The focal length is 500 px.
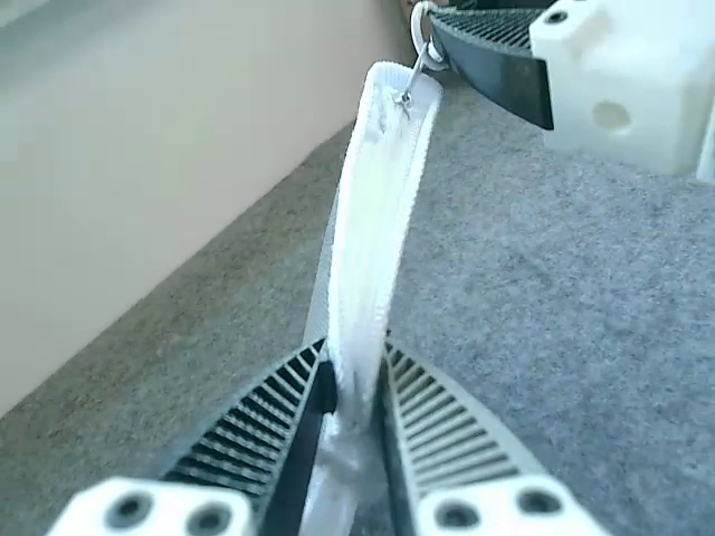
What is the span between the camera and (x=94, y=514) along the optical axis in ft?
0.233

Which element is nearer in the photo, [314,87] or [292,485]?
[292,485]

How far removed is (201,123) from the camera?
1.562 ft

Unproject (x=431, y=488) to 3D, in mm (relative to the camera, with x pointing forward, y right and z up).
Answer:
(82, 12, -36)

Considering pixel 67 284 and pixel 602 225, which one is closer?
pixel 602 225

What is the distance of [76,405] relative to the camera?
406mm

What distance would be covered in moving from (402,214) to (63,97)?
1.251 ft

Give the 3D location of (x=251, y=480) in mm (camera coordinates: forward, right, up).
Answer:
(84, -18, -36)

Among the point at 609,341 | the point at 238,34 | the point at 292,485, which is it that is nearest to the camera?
the point at 292,485

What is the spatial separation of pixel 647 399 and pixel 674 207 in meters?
0.146

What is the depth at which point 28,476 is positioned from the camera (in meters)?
0.369

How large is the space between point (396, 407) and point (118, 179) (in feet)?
1.369

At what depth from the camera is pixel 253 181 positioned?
0.532 metres

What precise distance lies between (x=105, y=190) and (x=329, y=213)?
195 millimetres

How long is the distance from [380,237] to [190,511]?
0.071m

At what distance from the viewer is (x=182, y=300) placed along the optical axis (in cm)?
45.9

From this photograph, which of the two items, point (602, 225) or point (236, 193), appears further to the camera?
point (236, 193)

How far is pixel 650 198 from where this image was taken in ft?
1.129

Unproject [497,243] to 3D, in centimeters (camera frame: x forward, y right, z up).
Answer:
(36.4, 10.0, 1.6)

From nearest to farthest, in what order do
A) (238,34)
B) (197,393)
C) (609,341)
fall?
(609,341)
(197,393)
(238,34)

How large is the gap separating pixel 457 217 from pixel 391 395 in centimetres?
31.3

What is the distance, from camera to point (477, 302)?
0.333 metres

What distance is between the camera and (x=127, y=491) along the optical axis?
0.248ft
